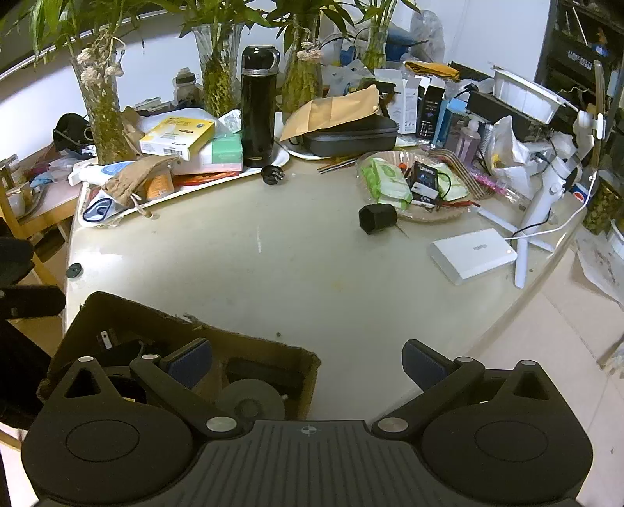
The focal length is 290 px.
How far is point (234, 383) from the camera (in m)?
0.231
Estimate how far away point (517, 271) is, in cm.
40.1
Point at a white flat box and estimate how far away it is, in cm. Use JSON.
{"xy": [474, 254], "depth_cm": 39.8}
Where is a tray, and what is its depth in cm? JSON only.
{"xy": [218, 181], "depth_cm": 48.0}
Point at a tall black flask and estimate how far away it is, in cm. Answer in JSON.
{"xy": [257, 109], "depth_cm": 46.3}
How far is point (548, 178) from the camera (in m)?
0.343
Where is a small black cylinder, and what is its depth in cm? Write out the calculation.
Pixel: (376, 218)
Opposite edges: (359, 222), (396, 211)
Size in pixels = sqrt((396 - 359)^2 + (222 - 211)^2) = 39 px
Real size: about 6.0 cm
Distance = focal length * real size / size in pixels = 290 * 6.0 / 39 = 44.6 cm
